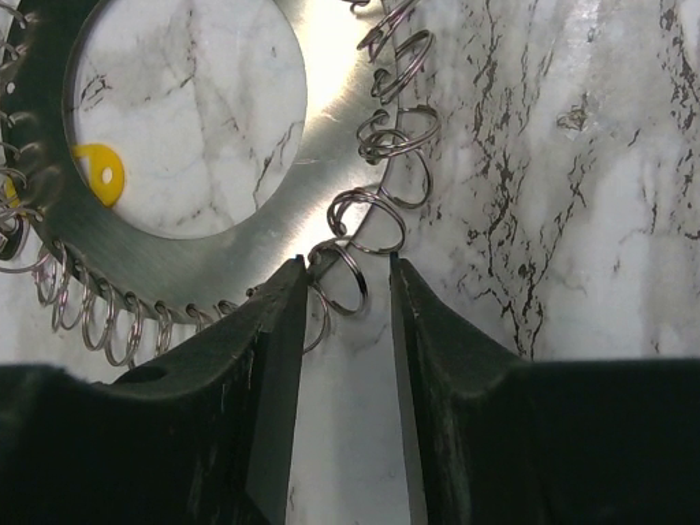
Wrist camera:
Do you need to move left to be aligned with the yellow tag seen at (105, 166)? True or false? True.
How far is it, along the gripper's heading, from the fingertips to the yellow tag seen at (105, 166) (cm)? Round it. 4 centimetres.
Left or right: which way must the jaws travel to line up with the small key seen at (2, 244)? Left.
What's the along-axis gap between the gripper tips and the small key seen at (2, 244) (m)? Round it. 0.03 metres.
